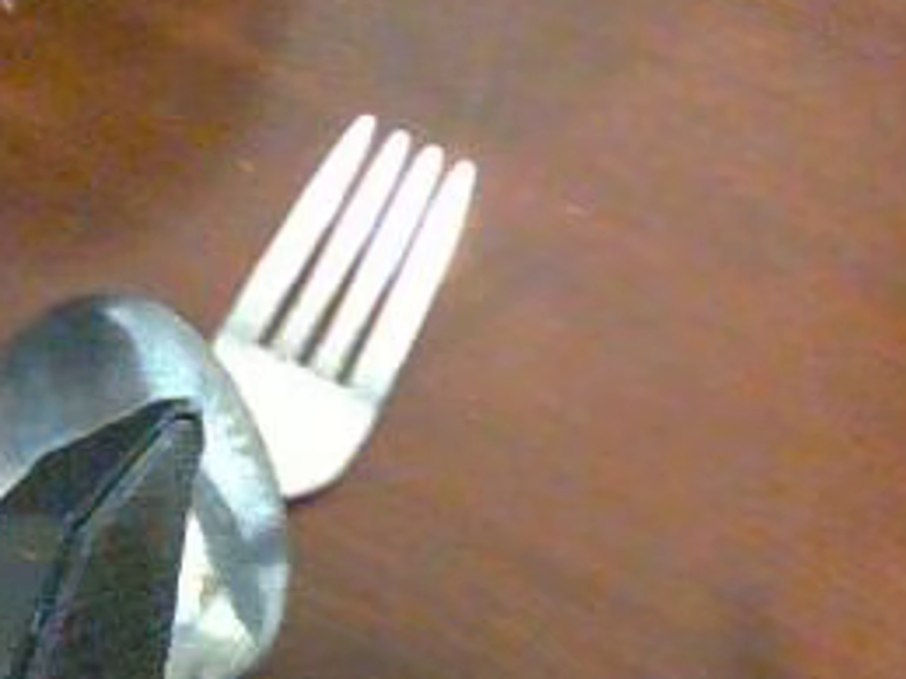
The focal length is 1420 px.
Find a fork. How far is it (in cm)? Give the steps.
Position in the image: (330, 309)
Endpoints: (258, 270), (411, 346)
Span in the image = √((411 - 258)² + (346 - 270)²) = 171 px
Actual span ≈ 2.3 cm
Depth = focal length × actual span / span in the image = 1420 × 2.3 / 171 = 19.1 cm
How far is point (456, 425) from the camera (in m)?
0.183
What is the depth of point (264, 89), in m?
0.212
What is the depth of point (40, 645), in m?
0.078
